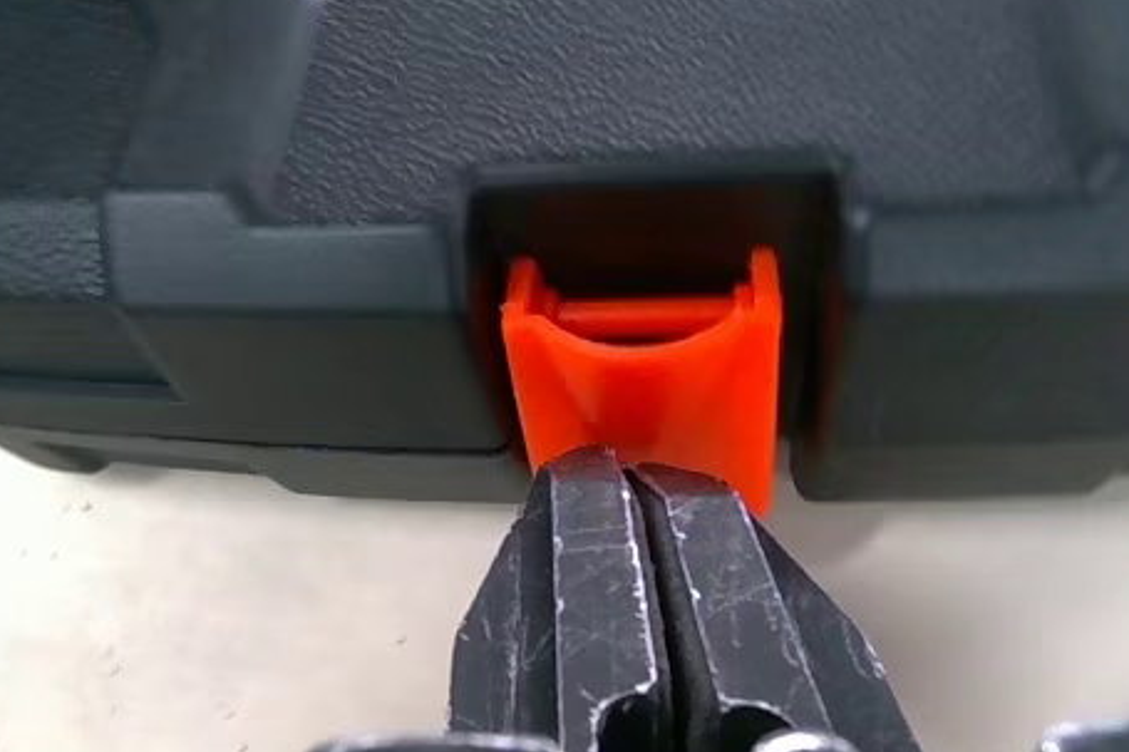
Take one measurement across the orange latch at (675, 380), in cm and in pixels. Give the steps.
Physical size: about 2.6 cm
Edge pixels: (509, 380), (780, 380)
Size in the image = 780 - 509 = 271 px
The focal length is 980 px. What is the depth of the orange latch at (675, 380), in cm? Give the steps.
Depth = focal length * physical size / size in the image = 980 * 2.6 / 271 = 9.4 cm
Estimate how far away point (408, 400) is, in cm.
10.9
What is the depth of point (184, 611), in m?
0.141
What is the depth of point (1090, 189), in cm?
8.4
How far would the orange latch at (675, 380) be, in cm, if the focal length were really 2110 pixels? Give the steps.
Depth = focal length * physical size / size in the image = 2110 * 2.6 / 271 = 20.2 cm
